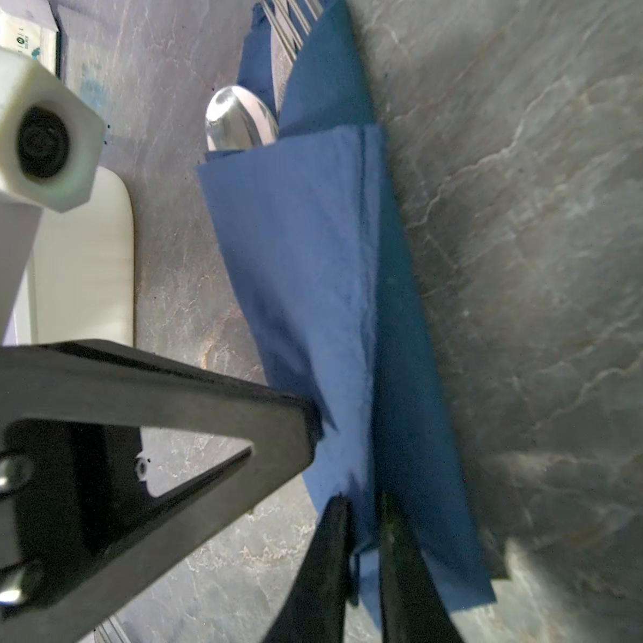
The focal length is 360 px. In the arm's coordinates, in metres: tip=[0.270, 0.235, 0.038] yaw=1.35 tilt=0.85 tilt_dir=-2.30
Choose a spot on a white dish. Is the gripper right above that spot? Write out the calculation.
White dish: pixel (87, 267)
Where the gripper would land: (357, 515)
Offset right in the image ≈ -0.260 m
Offset up in the image ≈ 0.065 m
Image right, in the arm's axes = (cos(yaw), sin(yaw)) = (cos(1.35), sin(1.35)) = (0.219, 0.976)
Image up, in the arm's axes = (-sin(yaw), cos(yaw)) = (-0.976, 0.219)
Move = offset right × image right + offset up × image up = -0.260 × (0.219, 0.976) + 0.065 × (-0.976, 0.219) = (-0.120, -0.240) m
Goal = tip + move = (0.270, 0.235) + (-0.120, -0.240) = (0.150, -0.005) m
Length of the move = √((-0.120)² + (-0.240)²) = 0.268 m
Lined up (within 0.02 m)? 0.268 ≥ 0.02, so no
